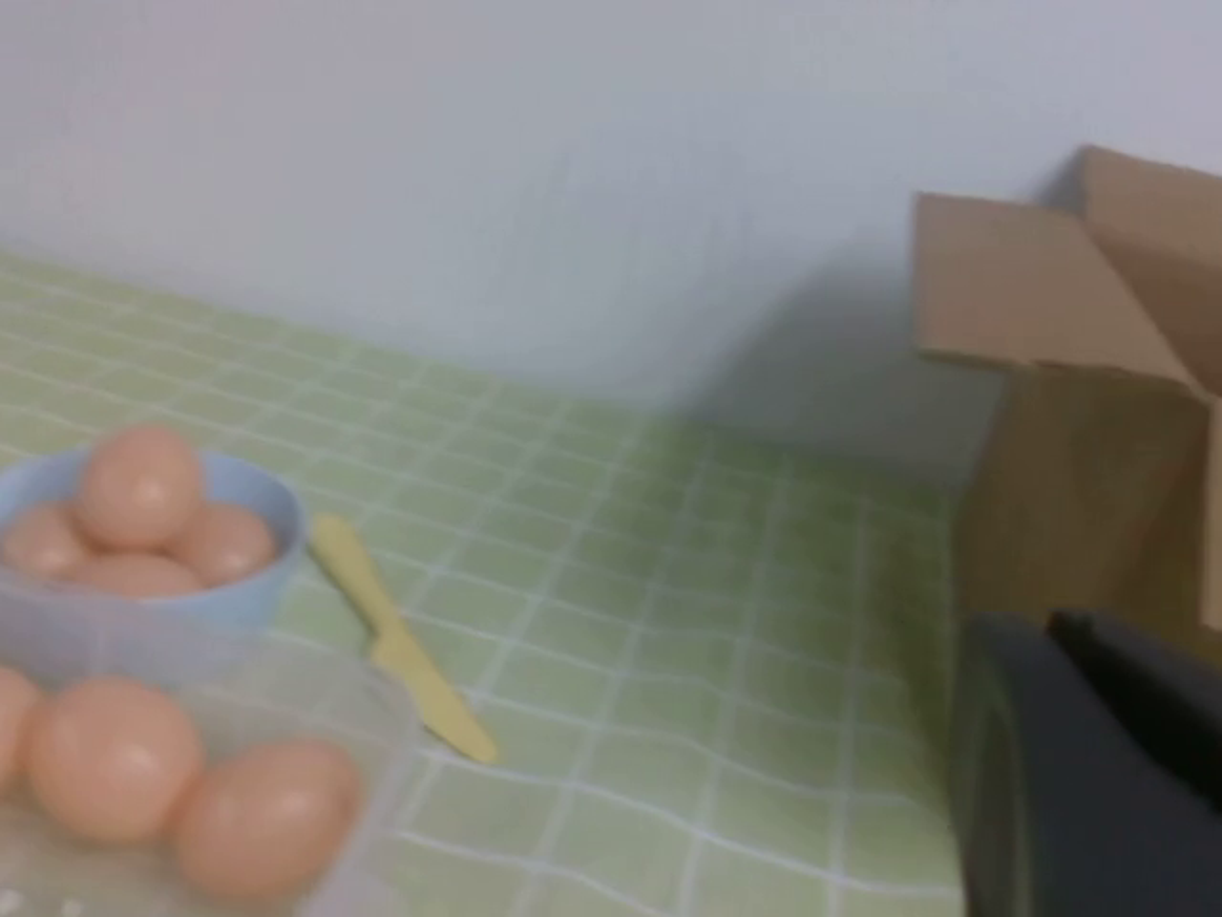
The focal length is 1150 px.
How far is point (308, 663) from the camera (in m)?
0.36
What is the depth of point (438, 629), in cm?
48.0
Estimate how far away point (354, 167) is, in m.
0.73
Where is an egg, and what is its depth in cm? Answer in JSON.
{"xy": [117, 749], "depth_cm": 32.7}
